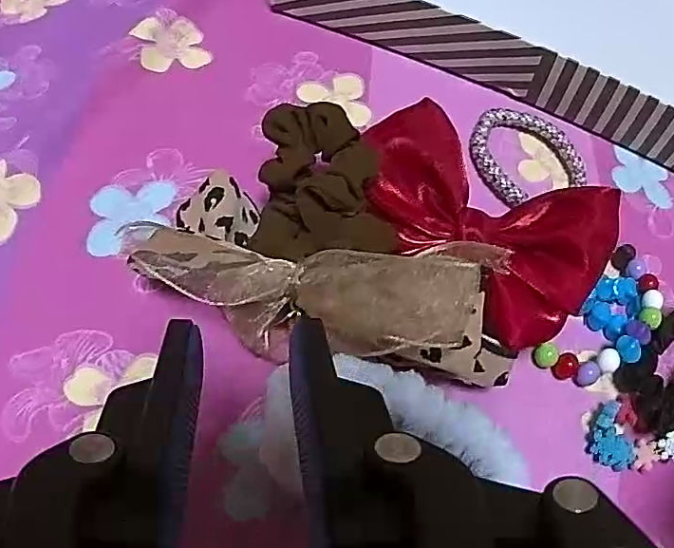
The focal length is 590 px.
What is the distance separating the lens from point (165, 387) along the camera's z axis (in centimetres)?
9.7

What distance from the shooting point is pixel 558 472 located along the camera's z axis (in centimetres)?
19.6

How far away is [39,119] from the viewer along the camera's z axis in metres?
0.246

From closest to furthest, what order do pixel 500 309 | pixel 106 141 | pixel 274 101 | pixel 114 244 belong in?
pixel 500 309 → pixel 114 244 → pixel 106 141 → pixel 274 101

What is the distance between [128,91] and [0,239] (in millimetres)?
96

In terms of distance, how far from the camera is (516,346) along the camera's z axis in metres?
0.190

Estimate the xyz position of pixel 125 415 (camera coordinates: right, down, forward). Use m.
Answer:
(-0.034, 0.024, 0.091)

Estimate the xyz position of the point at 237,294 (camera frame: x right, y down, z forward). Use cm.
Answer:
(-3.2, 0.7, 18.9)

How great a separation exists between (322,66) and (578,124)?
0.136m

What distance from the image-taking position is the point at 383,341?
0.562 ft

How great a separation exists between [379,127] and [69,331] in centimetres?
14.4

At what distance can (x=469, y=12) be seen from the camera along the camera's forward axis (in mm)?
311

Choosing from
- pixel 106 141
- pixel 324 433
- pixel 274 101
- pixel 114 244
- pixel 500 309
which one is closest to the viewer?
pixel 324 433

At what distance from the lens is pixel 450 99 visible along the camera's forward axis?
27.7 cm

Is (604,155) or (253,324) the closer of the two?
(253,324)

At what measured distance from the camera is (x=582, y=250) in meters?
0.194

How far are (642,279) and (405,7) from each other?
0.545ft

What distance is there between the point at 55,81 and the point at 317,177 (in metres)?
0.158

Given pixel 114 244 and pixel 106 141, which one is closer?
pixel 114 244

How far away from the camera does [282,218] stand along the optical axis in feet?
0.693

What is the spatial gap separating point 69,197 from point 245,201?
0.079 m

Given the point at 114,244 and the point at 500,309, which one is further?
the point at 114,244

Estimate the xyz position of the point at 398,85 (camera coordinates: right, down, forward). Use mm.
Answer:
(32, -92, 278)
